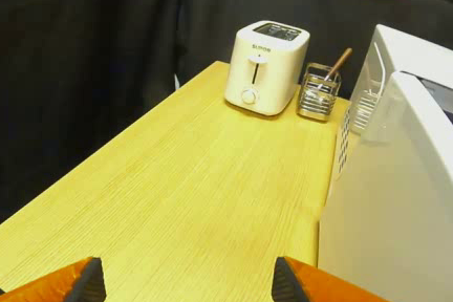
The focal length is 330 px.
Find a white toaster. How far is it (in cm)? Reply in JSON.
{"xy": [264, 67], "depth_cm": 58.2}
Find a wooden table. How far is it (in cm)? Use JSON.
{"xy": [172, 209], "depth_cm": 39.7}
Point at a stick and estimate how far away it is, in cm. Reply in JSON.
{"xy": [339, 63], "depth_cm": 67.5}
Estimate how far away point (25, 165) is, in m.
0.57
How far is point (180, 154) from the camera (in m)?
0.50
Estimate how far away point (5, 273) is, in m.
0.27
